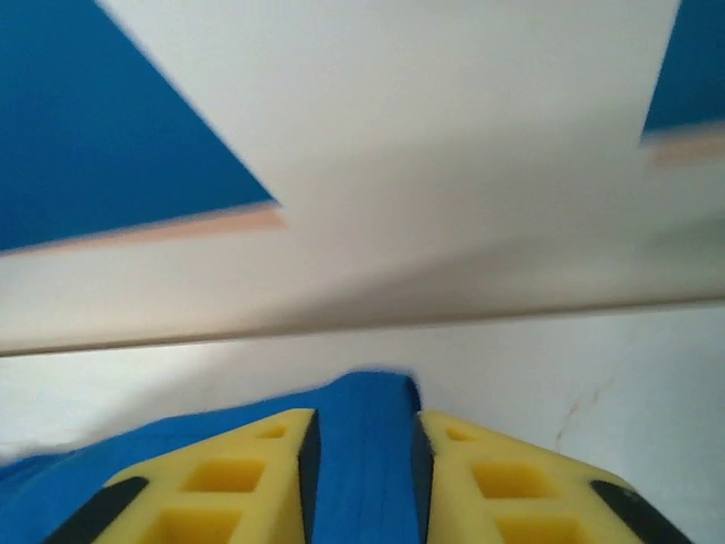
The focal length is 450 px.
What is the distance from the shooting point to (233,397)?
28.7 centimetres

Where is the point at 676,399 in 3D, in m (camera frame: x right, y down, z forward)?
(0.149, 0.060, 0.208)

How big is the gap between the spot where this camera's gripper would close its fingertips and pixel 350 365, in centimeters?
17.8

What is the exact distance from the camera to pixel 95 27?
10.4 centimetres

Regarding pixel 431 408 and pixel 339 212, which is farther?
pixel 431 408

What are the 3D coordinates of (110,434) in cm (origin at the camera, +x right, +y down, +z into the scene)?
(-17.4, 11.3, 30.7)

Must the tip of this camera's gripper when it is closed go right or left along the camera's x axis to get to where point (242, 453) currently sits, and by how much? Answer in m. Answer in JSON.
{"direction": "left", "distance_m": 0.020}

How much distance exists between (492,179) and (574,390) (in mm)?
135

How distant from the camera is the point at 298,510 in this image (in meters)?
0.075

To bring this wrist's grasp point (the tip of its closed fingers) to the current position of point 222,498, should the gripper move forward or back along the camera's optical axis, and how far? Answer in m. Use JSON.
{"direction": "back", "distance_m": 0.035}

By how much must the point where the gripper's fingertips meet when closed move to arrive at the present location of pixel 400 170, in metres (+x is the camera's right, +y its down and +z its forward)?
(0.012, -0.067, 0.051)

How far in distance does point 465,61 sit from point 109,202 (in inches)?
5.46

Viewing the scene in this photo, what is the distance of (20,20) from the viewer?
10.4cm

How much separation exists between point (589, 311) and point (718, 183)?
0.107m

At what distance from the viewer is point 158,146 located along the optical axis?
0.140 m

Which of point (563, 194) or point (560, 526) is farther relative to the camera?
point (563, 194)

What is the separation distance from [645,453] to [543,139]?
0.534 feet

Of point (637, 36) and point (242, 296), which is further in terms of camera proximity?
point (242, 296)

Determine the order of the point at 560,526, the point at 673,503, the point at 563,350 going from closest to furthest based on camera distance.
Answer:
the point at 560,526 < the point at 673,503 < the point at 563,350

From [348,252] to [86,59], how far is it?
0.114 metres

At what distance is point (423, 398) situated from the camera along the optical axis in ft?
0.810

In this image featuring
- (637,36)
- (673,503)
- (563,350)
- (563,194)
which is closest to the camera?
(637,36)

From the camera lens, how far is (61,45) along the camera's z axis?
109 mm

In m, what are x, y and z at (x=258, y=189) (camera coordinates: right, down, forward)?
(-0.036, -0.029, 0.158)

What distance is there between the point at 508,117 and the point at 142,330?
0.280m

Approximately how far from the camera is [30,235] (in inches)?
7.69

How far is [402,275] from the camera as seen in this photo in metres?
0.213
